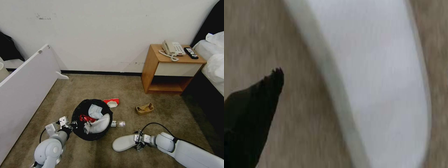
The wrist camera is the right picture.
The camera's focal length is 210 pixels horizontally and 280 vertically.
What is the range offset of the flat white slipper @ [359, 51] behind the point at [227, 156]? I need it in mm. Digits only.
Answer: 73
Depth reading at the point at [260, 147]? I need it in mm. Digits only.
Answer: 100
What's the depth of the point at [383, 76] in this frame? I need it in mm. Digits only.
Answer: 153
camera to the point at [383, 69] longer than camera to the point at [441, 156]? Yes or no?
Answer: No
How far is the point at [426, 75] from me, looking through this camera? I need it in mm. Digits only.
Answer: 174
